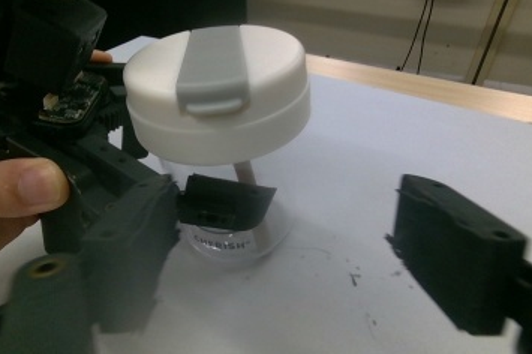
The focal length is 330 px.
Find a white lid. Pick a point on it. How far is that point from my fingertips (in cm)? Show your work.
Where the fingertips would meet: pixel (281, 192), depth ≈ 11.2 cm
White lid: pixel (216, 90), depth ≈ 11.2 cm
Ahead = object depth - fingertip depth = 11.2 - 11.2 = 0.0 cm
Right of the fingertips ≈ -2.2 cm
Down from the fingertips ≈ -3.5 cm
Distance = sqrt(ahead^2 + right^2 + down^2) = sqrt(0.0^2 + (-2.2)^2 + (-3.5)^2) = 4.1 cm
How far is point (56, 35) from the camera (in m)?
0.111
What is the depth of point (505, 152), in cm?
25.1
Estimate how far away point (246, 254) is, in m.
0.182
